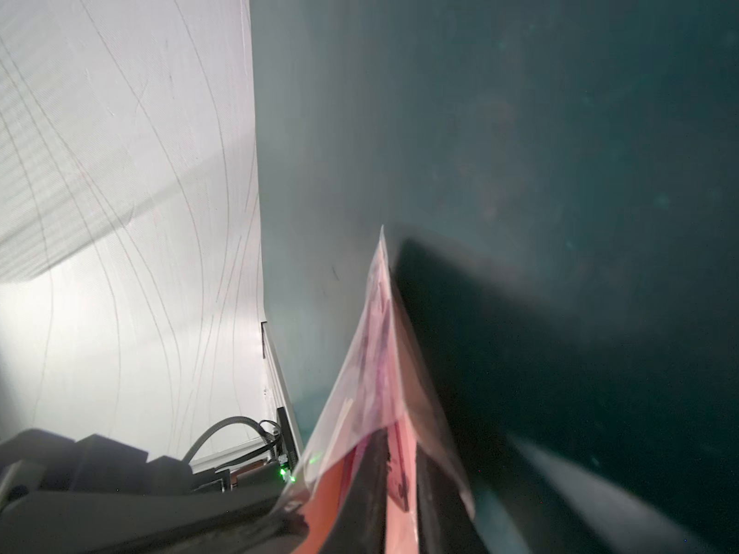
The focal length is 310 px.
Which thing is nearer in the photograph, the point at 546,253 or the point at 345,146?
the point at 546,253

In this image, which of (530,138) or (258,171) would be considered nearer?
(530,138)

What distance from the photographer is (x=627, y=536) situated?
0.06m

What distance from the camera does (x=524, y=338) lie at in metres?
0.08

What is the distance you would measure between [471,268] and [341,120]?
12.2 cm

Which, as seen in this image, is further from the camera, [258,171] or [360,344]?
[258,171]

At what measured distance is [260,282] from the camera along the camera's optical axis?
0.64 m

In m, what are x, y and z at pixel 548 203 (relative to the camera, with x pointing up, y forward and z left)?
(0.015, 0.067, -0.040)

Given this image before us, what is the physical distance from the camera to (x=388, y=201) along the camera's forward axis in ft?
0.43

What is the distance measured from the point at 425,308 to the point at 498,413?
1.61 inches

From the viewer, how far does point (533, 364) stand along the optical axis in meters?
0.07

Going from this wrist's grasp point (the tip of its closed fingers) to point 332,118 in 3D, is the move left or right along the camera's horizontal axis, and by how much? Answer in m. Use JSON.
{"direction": "left", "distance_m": 0.029}

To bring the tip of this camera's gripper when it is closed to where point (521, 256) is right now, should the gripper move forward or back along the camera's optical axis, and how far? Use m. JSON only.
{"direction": "back", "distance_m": 0.021}

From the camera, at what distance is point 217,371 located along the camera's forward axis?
2.232 ft

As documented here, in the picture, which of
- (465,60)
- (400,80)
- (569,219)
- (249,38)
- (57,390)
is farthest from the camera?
(57,390)

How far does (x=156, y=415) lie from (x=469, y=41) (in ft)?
2.66

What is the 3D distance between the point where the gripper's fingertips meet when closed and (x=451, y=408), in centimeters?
2.4

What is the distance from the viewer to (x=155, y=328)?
60.0 centimetres

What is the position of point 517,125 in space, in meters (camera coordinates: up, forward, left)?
(0.034, 0.072, -0.036)

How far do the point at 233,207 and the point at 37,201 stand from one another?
0.815 feet

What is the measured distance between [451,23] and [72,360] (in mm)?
741

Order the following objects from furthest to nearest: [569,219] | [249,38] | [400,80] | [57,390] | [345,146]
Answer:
[57,390] → [249,38] → [345,146] → [400,80] → [569,219]

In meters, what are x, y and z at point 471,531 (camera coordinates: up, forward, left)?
(-0.046, 0.060, -0.020)

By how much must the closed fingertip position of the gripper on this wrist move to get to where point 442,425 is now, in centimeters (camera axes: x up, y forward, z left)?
(0.3, 0.7, -1.7)

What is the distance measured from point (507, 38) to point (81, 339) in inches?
28.68

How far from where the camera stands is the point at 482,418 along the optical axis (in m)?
0.09

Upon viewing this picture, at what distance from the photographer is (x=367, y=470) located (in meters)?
0.08
